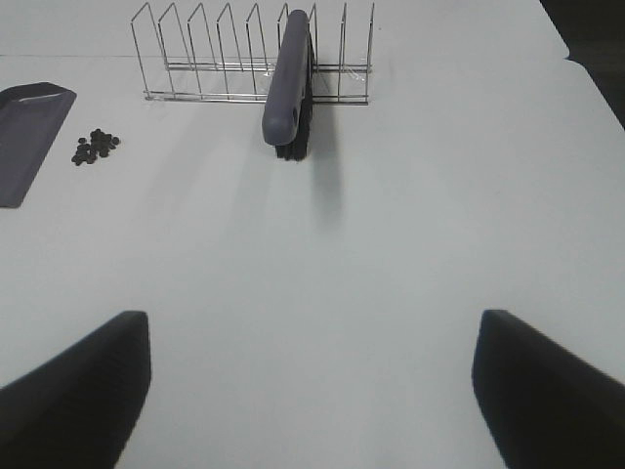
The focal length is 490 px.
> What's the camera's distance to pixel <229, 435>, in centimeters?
35.5 cm
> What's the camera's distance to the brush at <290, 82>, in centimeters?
45.0 cm
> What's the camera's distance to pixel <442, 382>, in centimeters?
37.6 cm
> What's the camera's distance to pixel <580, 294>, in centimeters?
42.7 cm
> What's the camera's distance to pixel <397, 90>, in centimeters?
65.8 cm
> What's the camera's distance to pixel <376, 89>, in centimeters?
66.0 cm
